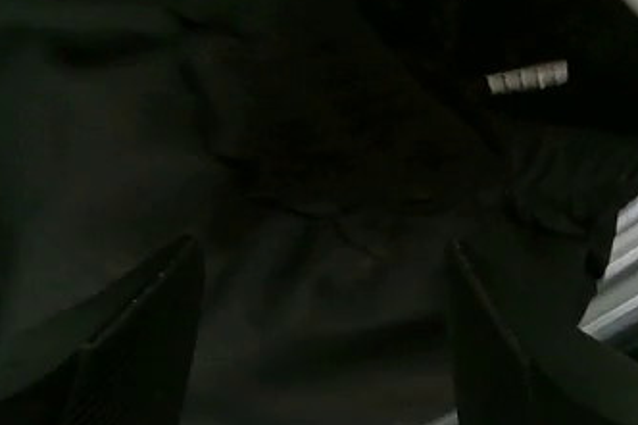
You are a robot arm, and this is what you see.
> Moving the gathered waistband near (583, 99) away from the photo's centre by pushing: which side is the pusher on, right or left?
left
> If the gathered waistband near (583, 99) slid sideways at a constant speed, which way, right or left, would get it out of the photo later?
left
